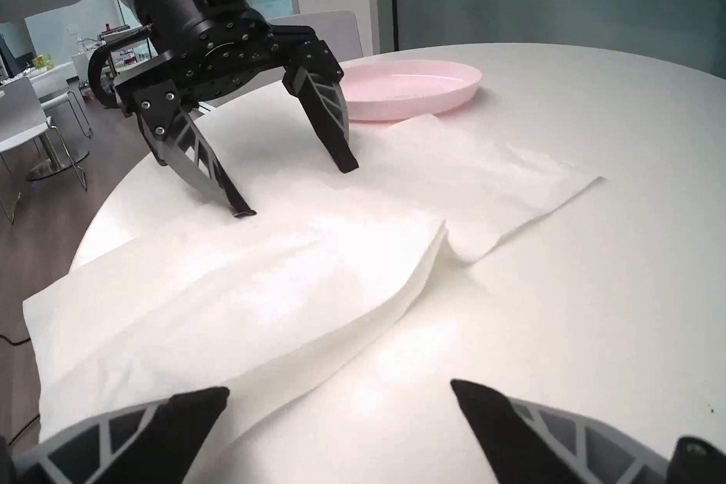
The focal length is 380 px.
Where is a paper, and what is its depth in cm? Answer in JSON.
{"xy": [260, 305], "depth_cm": 16.4}
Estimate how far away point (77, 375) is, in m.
0.143
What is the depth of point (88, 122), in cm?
383.4
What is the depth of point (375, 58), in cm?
58.9
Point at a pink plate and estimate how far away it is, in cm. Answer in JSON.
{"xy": [428, 79], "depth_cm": 42.6}
